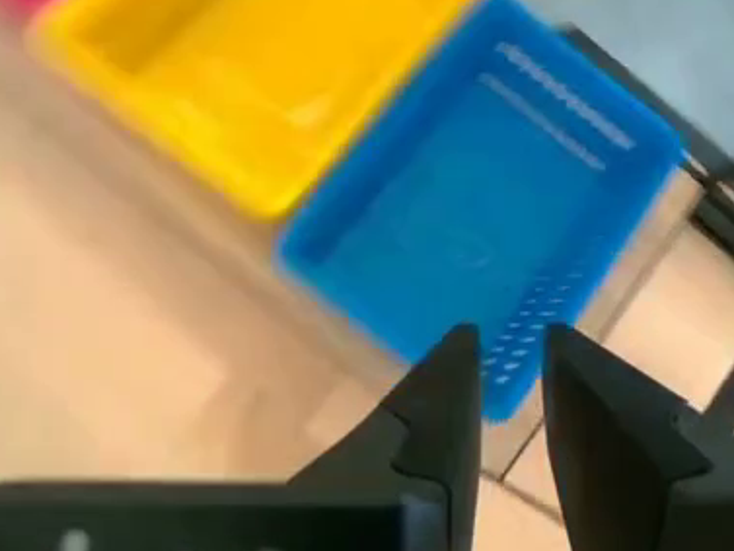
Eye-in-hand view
Estimate the distance that separates the blue basket at (x=472, y=205) and point (x=713, y=172).
=> around 14.9 cm
How far would I have to move to get from point (x=113, y=357) to point (x=600, y=413) in a straight line?
=> around 31.1 cm
How far does the camera sit from point (x=538, y=540)?
=> around 34.0 cm
